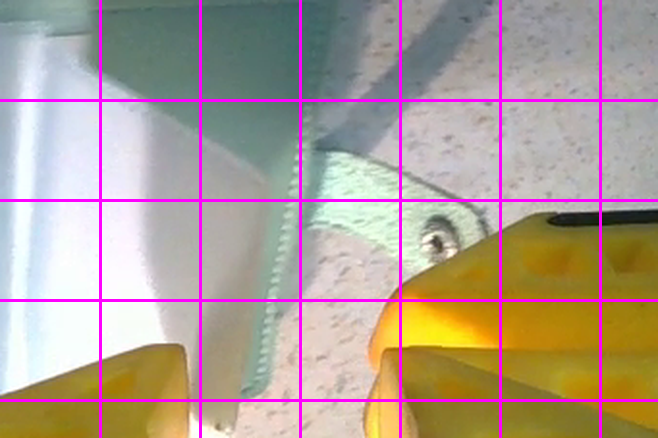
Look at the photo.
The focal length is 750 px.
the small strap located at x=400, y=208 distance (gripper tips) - 3.5 inches.
